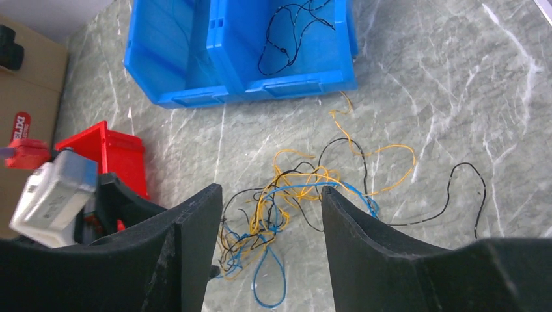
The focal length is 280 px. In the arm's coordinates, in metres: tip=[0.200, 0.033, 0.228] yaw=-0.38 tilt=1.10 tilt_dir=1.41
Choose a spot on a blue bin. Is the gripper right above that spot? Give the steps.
Blue bin: pixel (286, 82)
Where the gripper would land: (348, 200)
Offset right in the image ≈ -0.060 m
Offset up in the image ≈ 0.144 m
Image right, in the arm's axes = (cos(yaw), sin(yaw)) = (cos(-0.38), sin(-0.38)) = (0.929, -0.371)
Image up, in the arm's axes = (-sin(yaw), cos(yaw)) = (0.371, 0.929)
Move = offset right × image right + offset up × image up = -0.060 × (0.929, -0.371) + 0.144 × (0.371, 0.929) = (-0.002, 0.156) m
Target = tip + move = (0.200, 0.033) + (-0.002, 0.156) = (0.198, 0.189) m
Length of the move = √((-0.002)² + 0.156²) = 0.156 m
Lined up (within 0.02 m)? 0.156 ≥ 0.02, so no
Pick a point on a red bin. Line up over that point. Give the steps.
Red bin: pixel (108, 146)
Where the gripper would land: (348, 200)
Offset right in the image ≈ -0.344 m
Offset up in the image ≈ 0.082 m
Image right, in the arm's axes = (cos(yaw), sin(yaw)) = (cos(-0.38), sin(-0.38)) = (0.929, -0.371)
Image up, in the arm's axes = (-sin(yaw), cos(yaw)) = (0.371, 0.929)
Move = offset right × image right + offset up × image up = -0.344 × (0.929, -0.371) + 0.082 × (0.371, 0.929) = (-0.289, 0.204) m
Target = tip + move = (0.200, 0.033) + (-0.289, 0.204) = (-0.089, 0.237) m
Length of the move = √((-0.289)² + 0.204²) = 0.354 m
Lined up already (within 0.02 m)? 0.354 ≥ 0.02, so no
